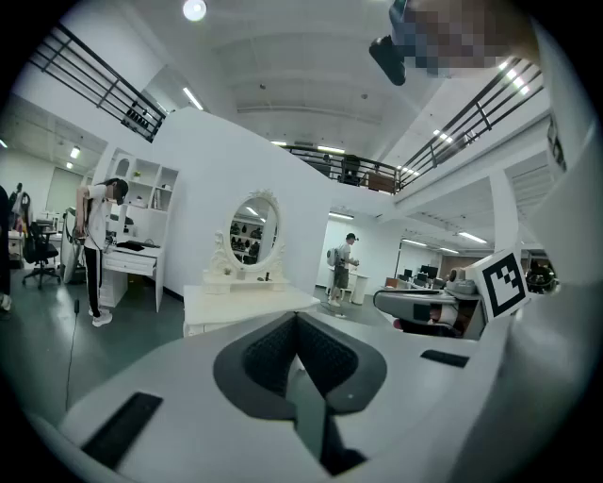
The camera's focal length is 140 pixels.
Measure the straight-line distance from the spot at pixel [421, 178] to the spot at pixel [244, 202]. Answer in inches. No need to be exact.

~117 inches

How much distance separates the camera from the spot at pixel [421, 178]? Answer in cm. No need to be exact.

~202 centimetres

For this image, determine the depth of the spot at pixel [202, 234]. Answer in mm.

~1765 millimetres

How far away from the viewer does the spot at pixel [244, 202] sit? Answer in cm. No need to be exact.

~104 centimetres

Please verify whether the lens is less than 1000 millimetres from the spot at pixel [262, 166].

no

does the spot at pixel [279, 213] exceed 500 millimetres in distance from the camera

yes

